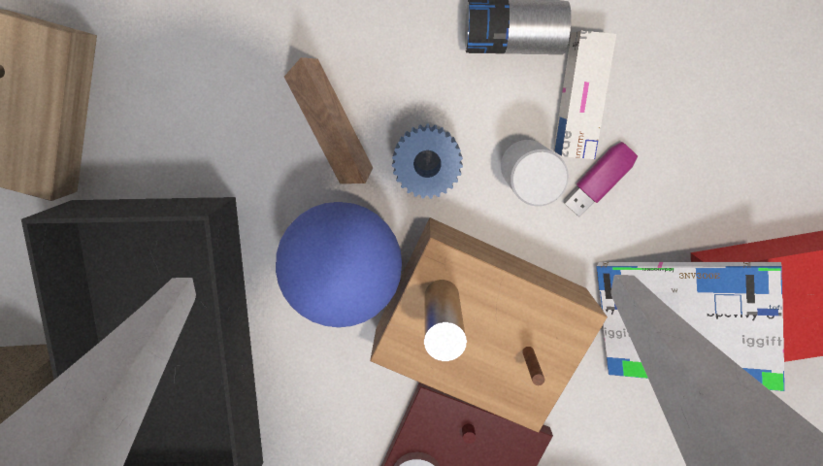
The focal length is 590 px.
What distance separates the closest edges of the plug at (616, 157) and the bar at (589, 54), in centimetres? about 0.8 cm
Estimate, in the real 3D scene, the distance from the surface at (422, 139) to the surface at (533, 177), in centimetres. about 6.0 cm
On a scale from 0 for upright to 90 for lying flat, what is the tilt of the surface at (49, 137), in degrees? about 90°
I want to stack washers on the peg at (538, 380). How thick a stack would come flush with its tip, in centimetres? about 3.0 cm
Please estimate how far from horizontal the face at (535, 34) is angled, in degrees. about 18°
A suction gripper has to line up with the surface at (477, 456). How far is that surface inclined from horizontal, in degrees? about 0°
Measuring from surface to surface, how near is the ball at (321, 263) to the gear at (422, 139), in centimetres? about 1.9 cm
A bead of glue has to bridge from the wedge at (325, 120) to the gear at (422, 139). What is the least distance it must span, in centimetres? about 1.2 cm
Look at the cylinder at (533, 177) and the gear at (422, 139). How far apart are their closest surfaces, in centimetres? about 2.3 cm
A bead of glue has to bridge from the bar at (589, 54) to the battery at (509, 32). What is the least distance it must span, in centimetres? about 0.5 cm
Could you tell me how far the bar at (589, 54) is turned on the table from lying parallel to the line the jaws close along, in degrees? about 85°
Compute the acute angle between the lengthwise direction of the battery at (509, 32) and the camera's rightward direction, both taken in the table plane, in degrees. about 1°
